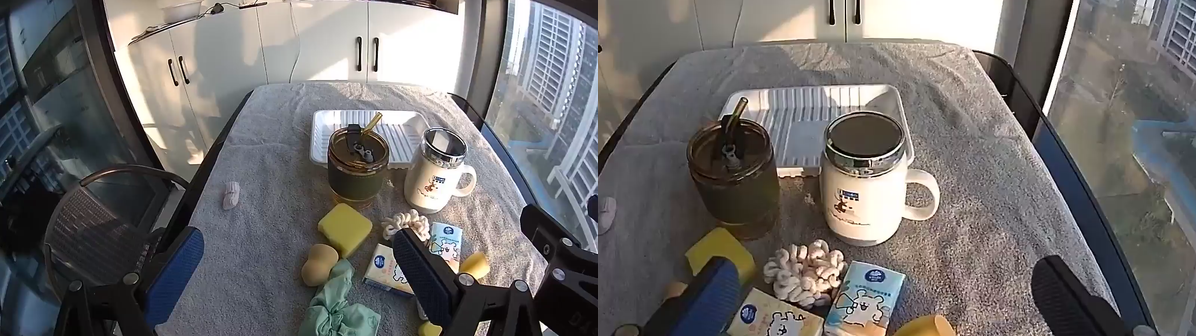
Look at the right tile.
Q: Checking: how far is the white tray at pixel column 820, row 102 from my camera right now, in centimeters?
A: The depth is 56.5cm.
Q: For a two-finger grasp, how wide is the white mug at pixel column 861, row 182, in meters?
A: Probably around 0.090m.
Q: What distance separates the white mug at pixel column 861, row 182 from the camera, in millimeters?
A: 314mm or so.
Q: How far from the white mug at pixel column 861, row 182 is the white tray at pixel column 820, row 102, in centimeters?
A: It comes to 28.8cm.
